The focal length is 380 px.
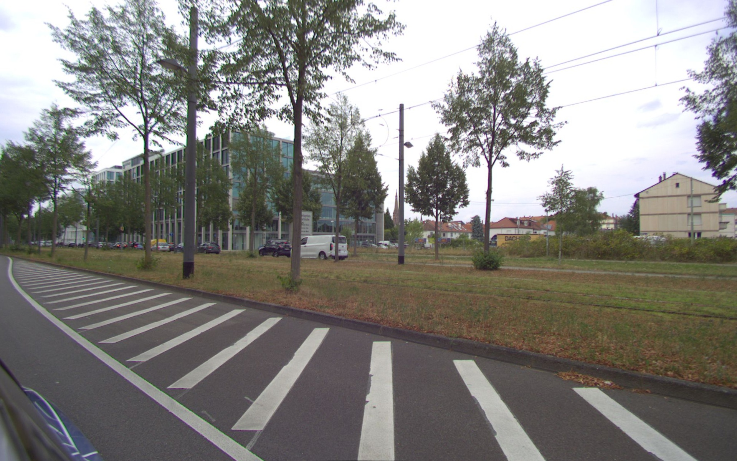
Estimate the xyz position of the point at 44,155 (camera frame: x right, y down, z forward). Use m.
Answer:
(-23.59, -5.35, 28.36)

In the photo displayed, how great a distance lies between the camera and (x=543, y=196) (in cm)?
2659

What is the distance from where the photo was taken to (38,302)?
9232 millimetres

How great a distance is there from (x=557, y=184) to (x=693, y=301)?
20.8m

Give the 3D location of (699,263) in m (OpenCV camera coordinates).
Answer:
(22.13, 2.20, 25.19)

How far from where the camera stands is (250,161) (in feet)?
96.7

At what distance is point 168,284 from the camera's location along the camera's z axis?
1131 centimetres

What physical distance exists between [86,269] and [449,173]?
26.2 meters

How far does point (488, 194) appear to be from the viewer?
17983 millimetres

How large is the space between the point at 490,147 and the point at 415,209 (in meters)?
15.9

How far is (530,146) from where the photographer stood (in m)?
17.1

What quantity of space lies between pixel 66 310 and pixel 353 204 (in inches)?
1267

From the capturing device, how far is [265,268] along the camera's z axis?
18.7m

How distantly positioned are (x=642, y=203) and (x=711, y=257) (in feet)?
137

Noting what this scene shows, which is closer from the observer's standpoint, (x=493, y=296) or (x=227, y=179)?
(x=493, y=296)

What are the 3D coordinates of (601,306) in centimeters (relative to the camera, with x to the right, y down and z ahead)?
(464, 146, 744)

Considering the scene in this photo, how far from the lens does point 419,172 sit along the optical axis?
32.5 metres

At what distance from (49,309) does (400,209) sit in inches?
617

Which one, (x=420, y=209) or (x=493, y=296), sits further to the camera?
(x=420, y=209)

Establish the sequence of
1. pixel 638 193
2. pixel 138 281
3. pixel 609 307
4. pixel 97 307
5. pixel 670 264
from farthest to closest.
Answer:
pixel 638 193, pixel 670 264, pixel 138 281, pixel 97 307, pixel 609 307

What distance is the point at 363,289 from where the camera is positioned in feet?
34.0

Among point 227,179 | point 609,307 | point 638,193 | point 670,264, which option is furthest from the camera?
point 638,193

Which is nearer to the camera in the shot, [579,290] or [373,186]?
[579,290]
